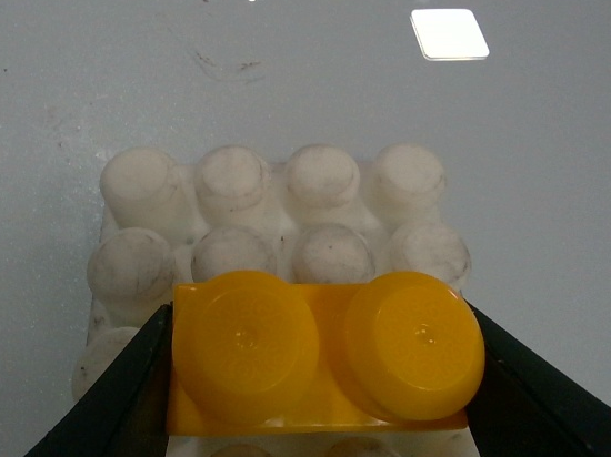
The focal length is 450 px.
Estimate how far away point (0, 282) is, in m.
0.154
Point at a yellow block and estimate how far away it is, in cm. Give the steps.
Position in the image: (274, 356)
Endpoints: (172, 353), (483, 353)
Size in the image = 483 - 172 = 311 px
True size ≈ 5.4 cm
Distance = focal length · true size / size in the image = 450 · 5.4 / 311 = 7.8 cm
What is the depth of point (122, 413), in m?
0.068
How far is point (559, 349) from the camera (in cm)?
15.1
